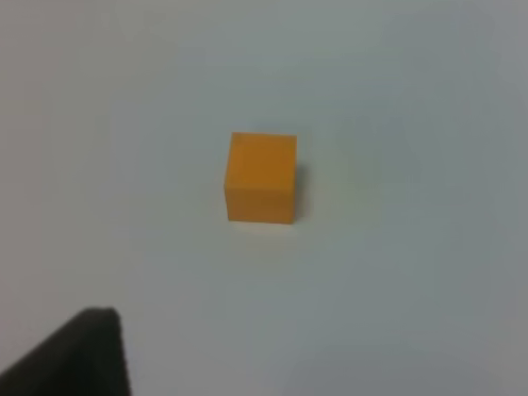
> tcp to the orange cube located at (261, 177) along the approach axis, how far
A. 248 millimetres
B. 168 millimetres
A
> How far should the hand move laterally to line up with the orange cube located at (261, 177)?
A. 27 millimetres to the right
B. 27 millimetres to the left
B
